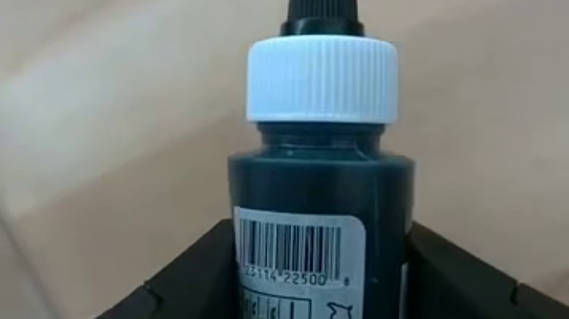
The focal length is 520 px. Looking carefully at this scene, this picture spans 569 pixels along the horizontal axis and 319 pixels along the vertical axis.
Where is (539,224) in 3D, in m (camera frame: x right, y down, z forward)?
(0.075, 0.019, 0.153)

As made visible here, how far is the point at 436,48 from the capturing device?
0.529 ft

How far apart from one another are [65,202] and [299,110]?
5.60 inches

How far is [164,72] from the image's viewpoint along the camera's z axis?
185 mm

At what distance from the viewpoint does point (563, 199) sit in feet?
0.497

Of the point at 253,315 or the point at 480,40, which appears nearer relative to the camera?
the point at 253,315

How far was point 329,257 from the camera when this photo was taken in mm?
80

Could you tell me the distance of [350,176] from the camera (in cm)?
7.9

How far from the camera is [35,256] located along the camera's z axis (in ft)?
0.642

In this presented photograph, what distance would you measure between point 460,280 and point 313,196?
25 millimetres

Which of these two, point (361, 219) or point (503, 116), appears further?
point (503, 116)

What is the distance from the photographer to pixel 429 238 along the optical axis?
0.095 meters

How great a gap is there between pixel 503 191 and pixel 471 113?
0.025 meters

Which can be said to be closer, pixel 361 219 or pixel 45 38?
pixel 361 219

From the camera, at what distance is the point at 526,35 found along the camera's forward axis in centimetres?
15.5

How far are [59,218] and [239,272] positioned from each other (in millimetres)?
133

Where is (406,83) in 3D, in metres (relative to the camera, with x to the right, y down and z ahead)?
(0.038, -0.024, 0.163)

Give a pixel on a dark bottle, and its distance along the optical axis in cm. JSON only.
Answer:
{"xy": [321, 162], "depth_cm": 7.9}
